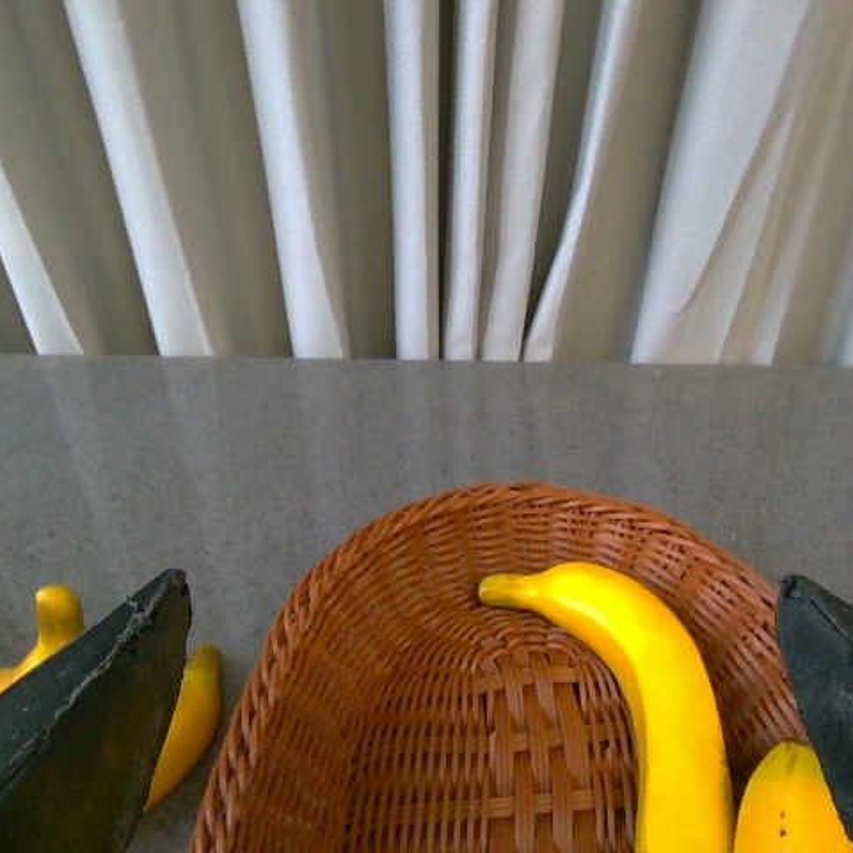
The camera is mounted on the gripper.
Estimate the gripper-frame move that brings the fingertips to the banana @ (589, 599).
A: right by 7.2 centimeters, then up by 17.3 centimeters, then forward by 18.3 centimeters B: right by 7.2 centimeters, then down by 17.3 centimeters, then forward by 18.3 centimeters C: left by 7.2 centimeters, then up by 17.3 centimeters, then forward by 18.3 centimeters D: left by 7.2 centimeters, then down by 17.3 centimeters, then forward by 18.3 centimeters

B

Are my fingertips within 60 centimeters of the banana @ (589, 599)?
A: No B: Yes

B

